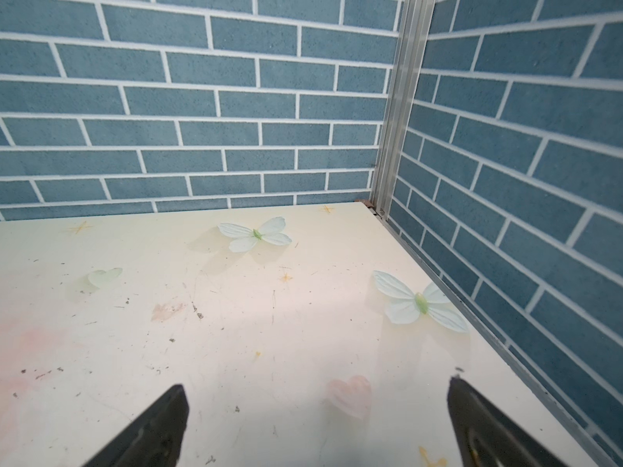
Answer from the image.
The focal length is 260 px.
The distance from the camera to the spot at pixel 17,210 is 15.5 inches.
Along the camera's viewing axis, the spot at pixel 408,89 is 16.4 inches out.
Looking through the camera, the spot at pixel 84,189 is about 16.0 inches away.
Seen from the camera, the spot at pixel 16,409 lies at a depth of 7.2 inches.
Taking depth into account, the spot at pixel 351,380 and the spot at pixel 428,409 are 2.5 inches apart.
